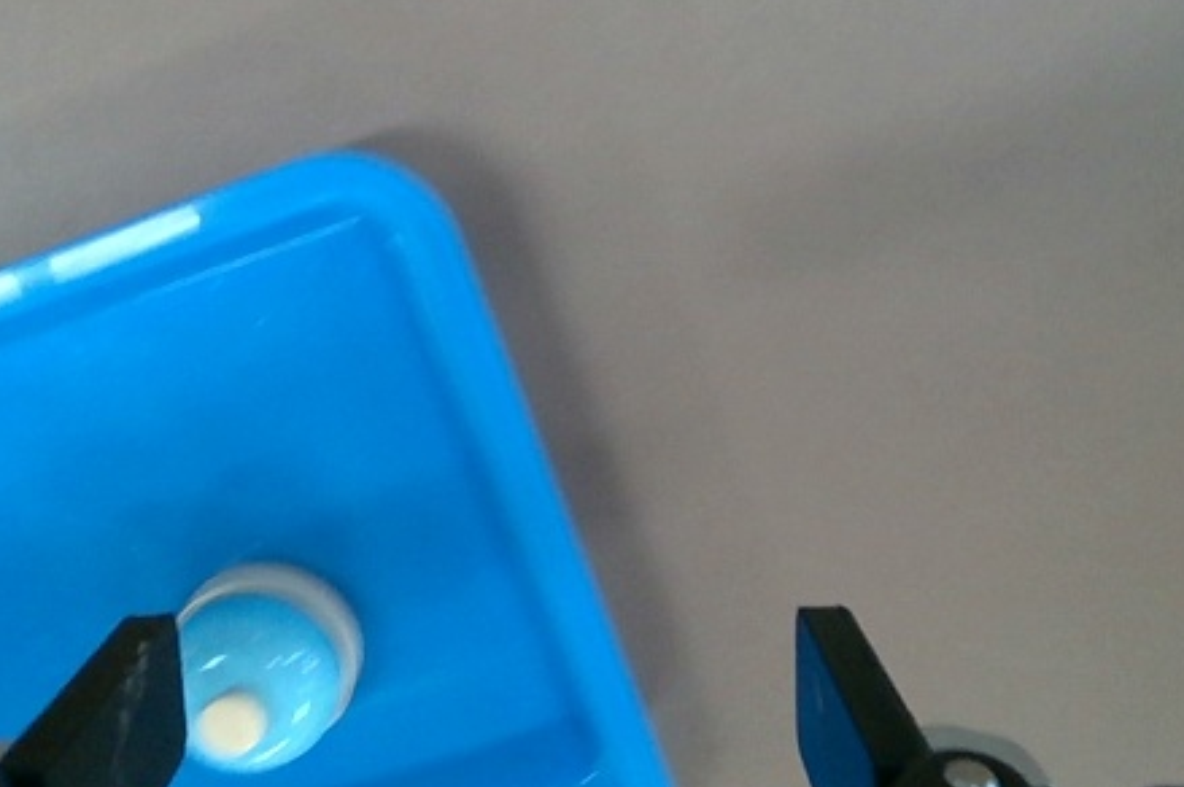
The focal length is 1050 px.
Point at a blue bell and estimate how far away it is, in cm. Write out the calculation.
Position in the image: (262, 672)
Opposite edges: (263, 565), (281, 764)
Size in the image = √((281 - 263)² + (764 - 565)²) = 200 px
True size ≈ 6.1 cm
Depth = focal length × true size / size in the image = 1050 × 6.1 / 200 = 32.0 cm
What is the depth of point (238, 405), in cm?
34.0
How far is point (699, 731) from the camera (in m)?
0.361
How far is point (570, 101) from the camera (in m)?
0.319
